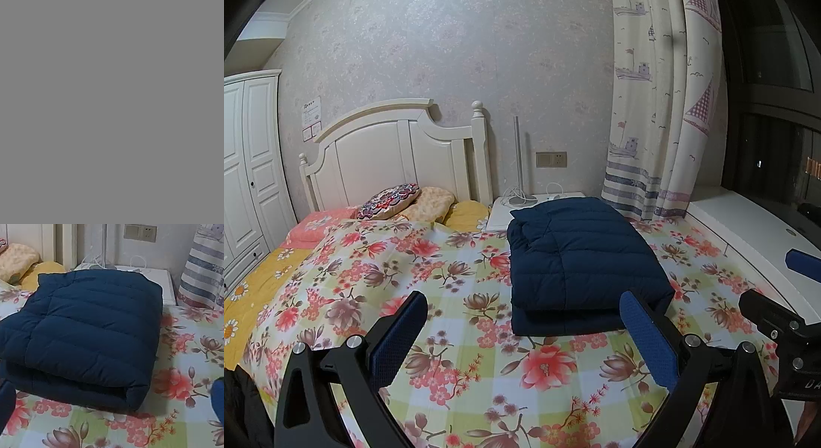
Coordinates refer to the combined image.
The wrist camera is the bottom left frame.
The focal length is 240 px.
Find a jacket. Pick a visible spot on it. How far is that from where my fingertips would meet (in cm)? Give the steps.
Where the fingertips would meet: pixel (115, 380), depth ≈ 12.9 cm
Jacket: pixel (82, 338), depth ≈ 34.9 cm
Forward = object depth − fingertip depth = 34.9 − 12.9 = 22.0 cm
Right of the fingertips ≈ -4.7 cm
Down from the fingertips ≈ -0.1 cm
Straight-line distance = √(forward² + right² + down²) = √(22.0² + (-4.7)² + (-0.1)²) = 22.5 cm
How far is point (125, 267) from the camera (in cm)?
134.1
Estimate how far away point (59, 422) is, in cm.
33.1
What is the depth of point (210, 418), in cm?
34.9
